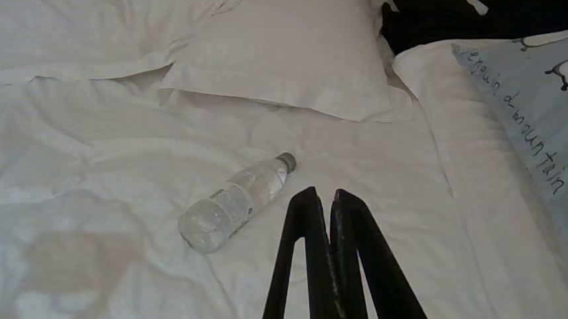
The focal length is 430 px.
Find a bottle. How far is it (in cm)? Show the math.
Pixel: (212, 220)
Opposite edges: (225, 183), (254, 215)
Size in pixels = √((254 − 225)² + (215 − 183)²) = 43 px
Real size ≈ 6.0 cm
Depth = focal length × real size ÷ size in pixels = 430 × 6.0 ÷ 43 = 60.0 cm
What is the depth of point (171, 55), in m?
0.886
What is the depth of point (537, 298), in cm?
47.3
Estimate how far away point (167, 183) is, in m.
0.665
